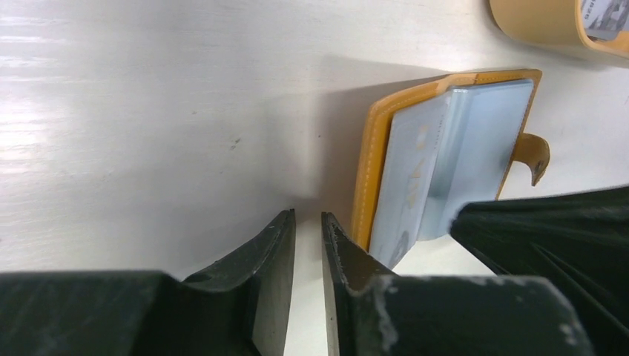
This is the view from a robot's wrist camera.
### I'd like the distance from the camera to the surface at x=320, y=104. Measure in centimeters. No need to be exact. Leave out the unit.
13

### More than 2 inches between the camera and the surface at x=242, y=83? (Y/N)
Y.

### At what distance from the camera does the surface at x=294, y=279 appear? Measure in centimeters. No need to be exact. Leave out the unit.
17

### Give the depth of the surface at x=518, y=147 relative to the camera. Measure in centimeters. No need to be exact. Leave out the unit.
21

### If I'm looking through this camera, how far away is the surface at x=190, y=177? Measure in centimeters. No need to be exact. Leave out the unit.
12

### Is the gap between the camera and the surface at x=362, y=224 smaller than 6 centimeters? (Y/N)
N.

